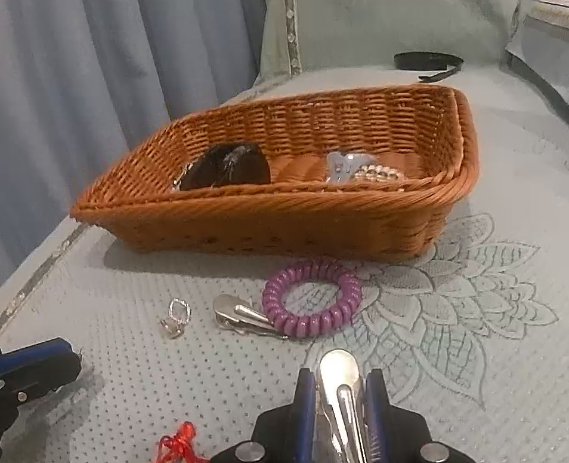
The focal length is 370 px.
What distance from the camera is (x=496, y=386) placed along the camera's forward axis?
127mm

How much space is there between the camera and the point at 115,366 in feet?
0.634

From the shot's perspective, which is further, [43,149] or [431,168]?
[43,149]

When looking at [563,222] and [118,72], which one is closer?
[563,222]

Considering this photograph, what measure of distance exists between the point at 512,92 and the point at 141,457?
722 mm

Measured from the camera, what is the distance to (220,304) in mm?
193

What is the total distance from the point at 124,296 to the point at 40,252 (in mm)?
288

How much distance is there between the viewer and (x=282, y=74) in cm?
107.9

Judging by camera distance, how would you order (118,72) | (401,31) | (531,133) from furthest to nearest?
(401,31)
(118,72)
(531,133)

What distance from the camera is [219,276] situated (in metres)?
0.238

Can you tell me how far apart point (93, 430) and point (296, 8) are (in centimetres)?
117.1

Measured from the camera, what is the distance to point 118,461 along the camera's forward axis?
0.140 meters

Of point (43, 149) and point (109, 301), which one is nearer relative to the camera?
point (109, 301)

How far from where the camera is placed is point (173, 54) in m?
0.795

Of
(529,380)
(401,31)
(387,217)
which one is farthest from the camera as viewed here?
(401,31)

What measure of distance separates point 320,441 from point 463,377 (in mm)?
68

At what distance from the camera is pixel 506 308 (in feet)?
0.525

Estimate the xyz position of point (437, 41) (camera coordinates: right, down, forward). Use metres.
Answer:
(0.401, -0.559, 0.882)

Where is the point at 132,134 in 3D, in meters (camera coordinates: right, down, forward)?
(-0.341, -0.224, 0.756)

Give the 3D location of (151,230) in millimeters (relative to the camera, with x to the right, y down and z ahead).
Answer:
(-95, -3, 251)

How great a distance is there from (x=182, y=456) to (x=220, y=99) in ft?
3.277

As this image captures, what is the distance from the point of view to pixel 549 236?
199 millimetres

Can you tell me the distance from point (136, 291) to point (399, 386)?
0.193m
